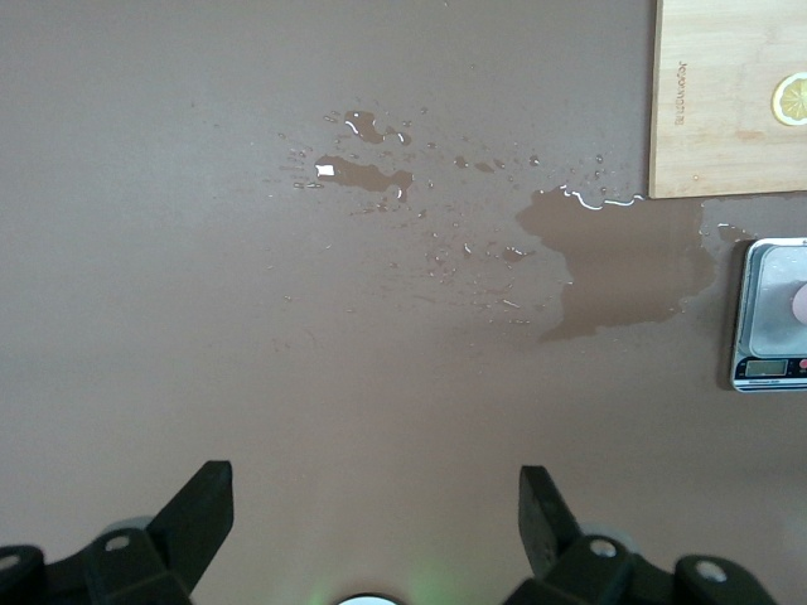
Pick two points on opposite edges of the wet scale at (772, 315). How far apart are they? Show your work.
Physical size ≈ 20.3 cm
Edges: (769, 238), (769, 390)
Apparent size = 390 - 238 = 152 px
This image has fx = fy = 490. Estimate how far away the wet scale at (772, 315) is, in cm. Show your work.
Depth = focal length * physical size / apparent size = 490 * 20.3 / 152 = 65.4 cm
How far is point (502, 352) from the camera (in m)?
0.644
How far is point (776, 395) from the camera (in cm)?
67.1
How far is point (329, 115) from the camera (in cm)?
57.3
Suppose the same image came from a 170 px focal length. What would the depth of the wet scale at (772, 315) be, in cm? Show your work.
Depth = focal length * physical size / apparent size = 170 * 20.3 / 152 = 22.7 cm
